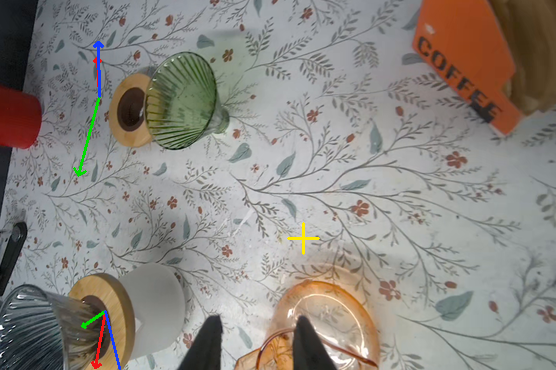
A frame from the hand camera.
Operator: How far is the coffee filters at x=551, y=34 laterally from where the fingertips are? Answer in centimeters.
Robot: Right: 18.2 centimetres
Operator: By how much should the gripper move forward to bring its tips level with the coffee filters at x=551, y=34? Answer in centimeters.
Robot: Roughly 11.7 centimetres
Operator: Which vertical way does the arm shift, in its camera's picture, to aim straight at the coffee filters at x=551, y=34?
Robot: Up
